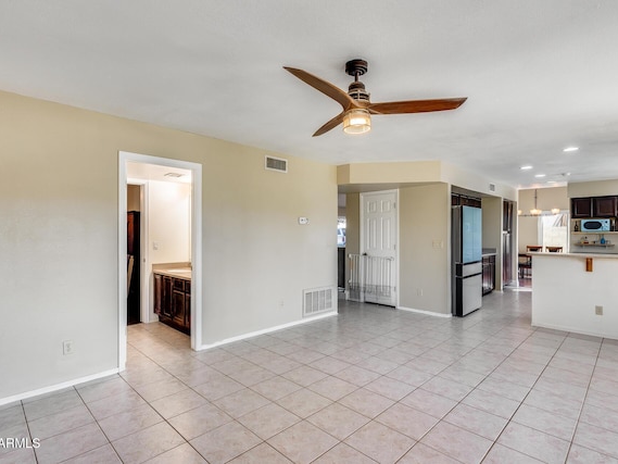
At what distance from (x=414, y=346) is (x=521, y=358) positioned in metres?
1.15

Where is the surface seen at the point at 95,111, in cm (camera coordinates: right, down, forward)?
(-203, -114, 321)

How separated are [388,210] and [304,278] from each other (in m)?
2.17

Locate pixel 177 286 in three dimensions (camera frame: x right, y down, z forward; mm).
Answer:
(-1810, 750, 4667)

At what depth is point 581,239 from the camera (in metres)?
7.52

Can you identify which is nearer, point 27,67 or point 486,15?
point 486,15

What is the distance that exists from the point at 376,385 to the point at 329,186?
3.37 m

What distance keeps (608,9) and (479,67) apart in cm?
71

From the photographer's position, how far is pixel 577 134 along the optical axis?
3844 mm

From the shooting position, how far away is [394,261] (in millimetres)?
6175

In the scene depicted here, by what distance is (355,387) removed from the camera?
9.99 feet

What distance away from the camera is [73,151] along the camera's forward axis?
311cm

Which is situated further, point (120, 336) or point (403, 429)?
point (120, 336)

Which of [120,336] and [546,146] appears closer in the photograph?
[120,336]

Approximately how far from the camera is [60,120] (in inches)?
120

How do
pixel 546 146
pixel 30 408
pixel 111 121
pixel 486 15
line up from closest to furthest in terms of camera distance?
pixel 486 15
pixel 30 408
pixel 111 121
pixel 546 146

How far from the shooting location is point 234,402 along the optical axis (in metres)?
2.78

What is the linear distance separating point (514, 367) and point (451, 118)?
2.63 meters

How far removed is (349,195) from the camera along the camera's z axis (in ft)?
23.0

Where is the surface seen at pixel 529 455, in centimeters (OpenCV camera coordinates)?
(138, 140, 210)

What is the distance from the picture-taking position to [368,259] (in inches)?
260

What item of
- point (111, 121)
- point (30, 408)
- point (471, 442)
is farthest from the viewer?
point (111, 121)

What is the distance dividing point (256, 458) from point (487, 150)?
4554 mm
